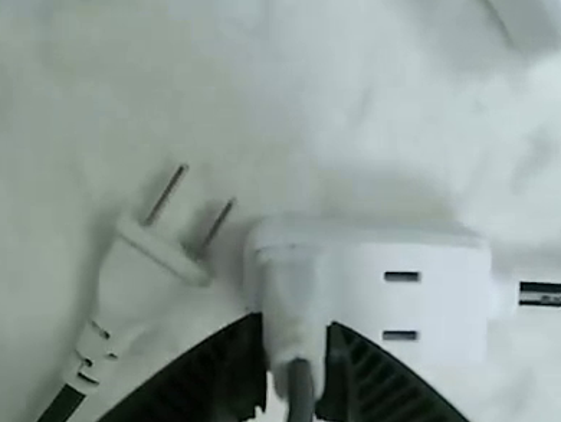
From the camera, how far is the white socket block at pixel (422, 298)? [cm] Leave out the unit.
13.9
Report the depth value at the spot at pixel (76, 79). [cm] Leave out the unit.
14.9
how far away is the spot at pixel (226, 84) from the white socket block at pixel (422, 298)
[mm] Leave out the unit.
64
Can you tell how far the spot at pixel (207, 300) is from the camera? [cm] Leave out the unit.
15.2
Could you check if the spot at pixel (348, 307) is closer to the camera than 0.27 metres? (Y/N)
Y
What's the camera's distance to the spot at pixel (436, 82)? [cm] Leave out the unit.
14.6
